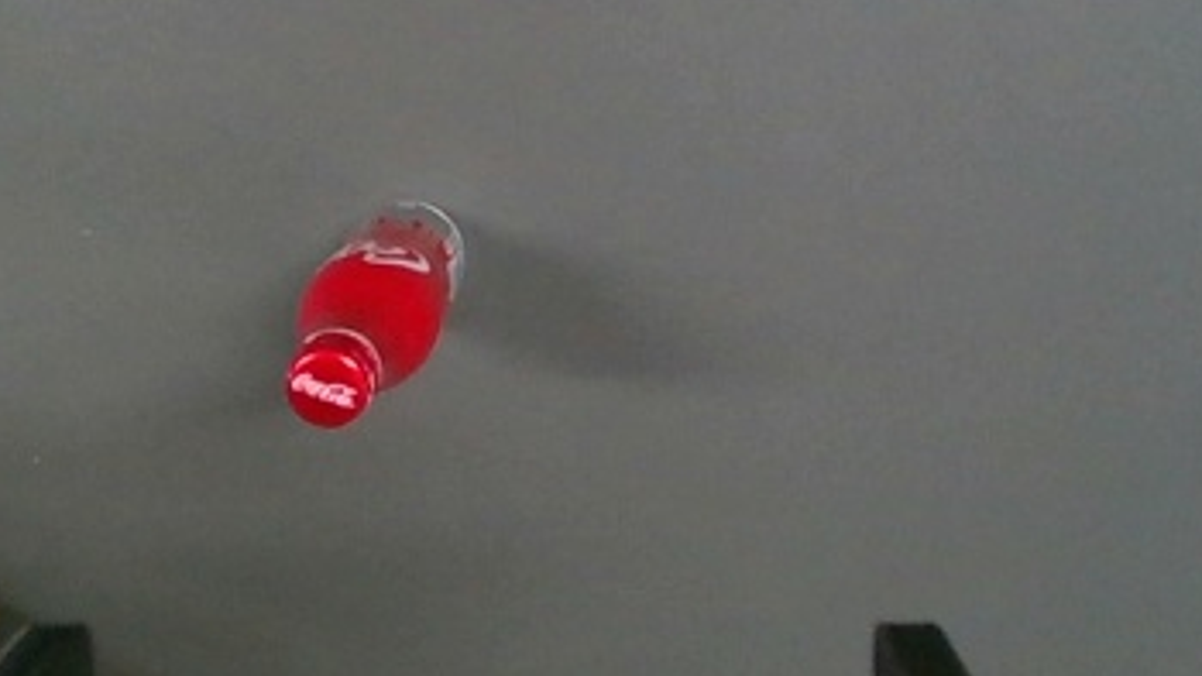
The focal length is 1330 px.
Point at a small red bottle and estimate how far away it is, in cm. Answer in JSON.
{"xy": [379, 296], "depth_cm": 47.2}
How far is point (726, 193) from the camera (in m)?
0.606
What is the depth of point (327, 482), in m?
0.631
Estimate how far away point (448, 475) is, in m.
0.630
